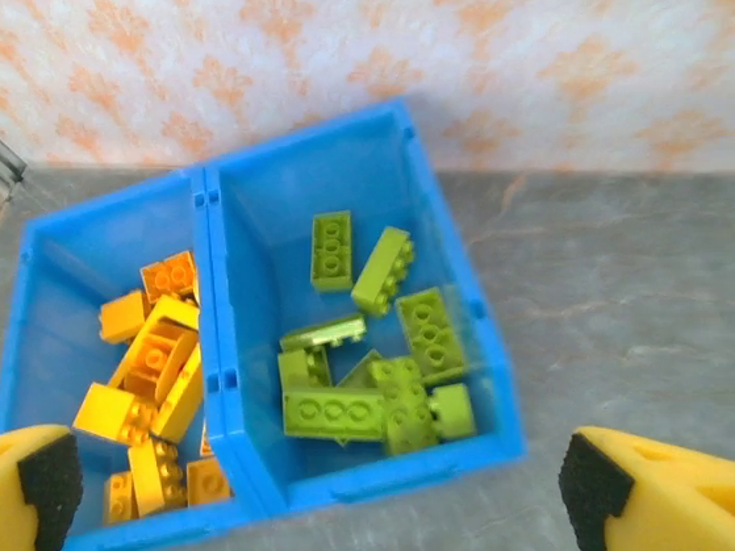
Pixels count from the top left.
In this picture, how far from the camera is the bin located at <375, 480>?
Answer: 296 millimetres
In which direction and by how much should the end effector translate sideways to align with the orange legos located at <157, 367>?
Answer: left by 123 millimetres
left or right of the gripper, the bin located at <375, 480>?
Answer: right
how far ahead along the gripper direction is the orange legos located at <157, 367>
Answer: 242 millimetres
